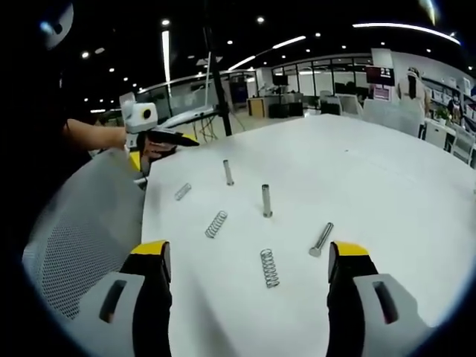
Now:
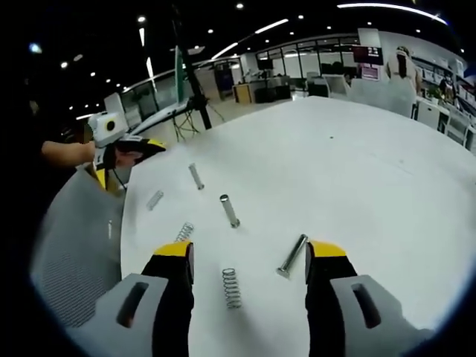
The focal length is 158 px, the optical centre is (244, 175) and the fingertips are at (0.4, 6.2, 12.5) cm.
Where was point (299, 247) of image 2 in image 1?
[327, 231]
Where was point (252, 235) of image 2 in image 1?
[284, 223]
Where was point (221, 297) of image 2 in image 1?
[260, 276]
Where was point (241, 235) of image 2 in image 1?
[273, 223]
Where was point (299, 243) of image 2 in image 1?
[326, 228]
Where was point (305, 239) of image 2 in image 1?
[331, 226]
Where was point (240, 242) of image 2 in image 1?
[273, 229]
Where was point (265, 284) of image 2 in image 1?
[300, 263]
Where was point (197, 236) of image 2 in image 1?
[231, 223]
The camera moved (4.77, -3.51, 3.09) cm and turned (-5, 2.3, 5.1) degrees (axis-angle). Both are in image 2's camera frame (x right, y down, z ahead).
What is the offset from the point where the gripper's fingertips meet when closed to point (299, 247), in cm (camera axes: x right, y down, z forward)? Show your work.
In image 1: (327, 231)
Lens distortion: noticeable, but triangulation still works here
Corrected for the turn = (327, 231) rotated by (5, -2.3, -5.1) degrees = (321, 208)
Shift in y = 208 - 247 = -39 px
Pixels from centre = 208 - 175 = 33 px
Depth = (focal length * move down - pixels from centre * move ahead) / shift = (158 * (-3.51) - 33 * 3.09) / (-39) = (-554.58 - 101.97) / (-39) = -656.55 / (-39) = 16.8 cm
Right of the camera ~ 6.6 cm
Down from the camera ~ 8.7 cm
Offset = (right, down, depth) - fingertips = (6.6, 8.7, 16.8) - (0.4, 6.2, 12.5) = (6.2, 2.5, 4.3) cm
Between the fingers? no
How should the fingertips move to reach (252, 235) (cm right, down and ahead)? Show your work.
In image 1: (284, 223)
Lens distortion: small
Corrected for the turn = (284, 223) rotated by (5, -2.3, -5.1) degrees = (280, 205)
Shift in y = 205 - 235 = -30 px
Pixels from centre = 205 - 175 = 30 px
Depth = (focal length * move down - pixels from centre * move ahead) / shift = (158 * (-3.51) - 30 * 3.09) / (-30) = (-554.58 - 92.7) / (-30) = -647.28 / (-30) = 21.6 cm
Right of the camera ~ 1.1 cm
Down from the camera ~ 8.7 cm
Offset = (right, down, depth) - fingertips = (1.1, 8.7, 21.6) - (0.4, 6.2, 12.5) = (0.7, 2.5, 9.1) cm
Between the fingers? no
